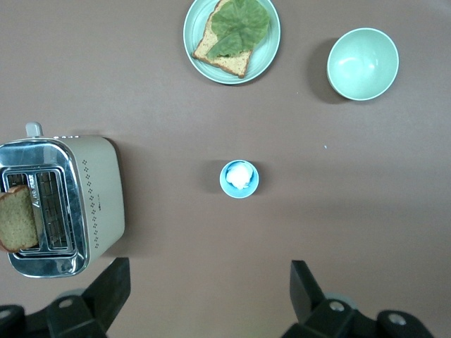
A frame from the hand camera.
* **the duller grey-blue cup @ (239, 178) distance along gripper axis:** 41 cm
* **Camera frame vertical offset sign from the tool axis for the duller grey-blue cup @ (239, 178):** up
* **lateral correction for the duller grey-blue cup @ (239, 178):** right
